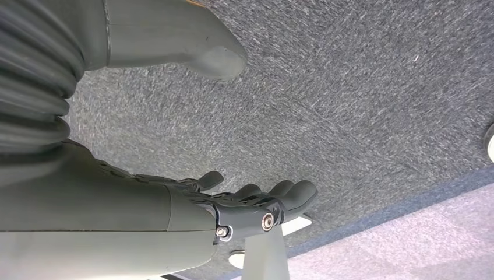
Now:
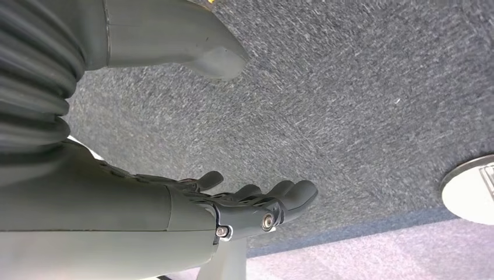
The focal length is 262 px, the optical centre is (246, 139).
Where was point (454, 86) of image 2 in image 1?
[478, 26]
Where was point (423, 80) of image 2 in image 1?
[440, 29]
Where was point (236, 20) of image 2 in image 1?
[231, 10]
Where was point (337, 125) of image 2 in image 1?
[355, 98]
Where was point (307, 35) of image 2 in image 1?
[306, 9]
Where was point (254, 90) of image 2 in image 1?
[263, 79]
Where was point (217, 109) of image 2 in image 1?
[229, 107]
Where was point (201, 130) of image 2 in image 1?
[218, 132]
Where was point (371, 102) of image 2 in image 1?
[388, 66]
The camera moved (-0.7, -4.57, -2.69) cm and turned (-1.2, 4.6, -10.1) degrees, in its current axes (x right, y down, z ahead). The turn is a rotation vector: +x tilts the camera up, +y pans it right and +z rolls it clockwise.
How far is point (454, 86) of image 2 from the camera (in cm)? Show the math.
Match in image 1: (478, 26)
Lens distortion: small
With the camera's turn undone = (478, 26) rotated by (1.2, -4.6, 10.1) degrees = (460, 66)
Disparity in y = 66 − 86 = -20 px
Pixels from centre = 66 − 139 = -73 px
Depth = (focal length × move down − pixels from centre × move ahead) / disparity = (262 × (-4.57) − (-73) × (-2.69)) / (-20) = (-1197.34 − 196.37) / (-20) = -1393.71 / (-20) = 69.7 cm
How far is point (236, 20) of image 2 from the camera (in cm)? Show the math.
Match in image 1: (231, 10)
Lens distortion: small
With the camera's turn undone = (231, 10) rotated by (1.2, -4.6, 10.1) degrees = (233, 0)
Disparity in y = 0 − 20 = -20 px
Pixels from centre = 0 − 139 = -139 px
Depth = (focal length × move down − pixels from centre × move ahead) / disparity = (262 × (-4.57) − (-139) × (-2.69)) / (-20) = (-1197.34 − 373.91) / (-20) = -1571.25 / (-20) = 78.6 cm
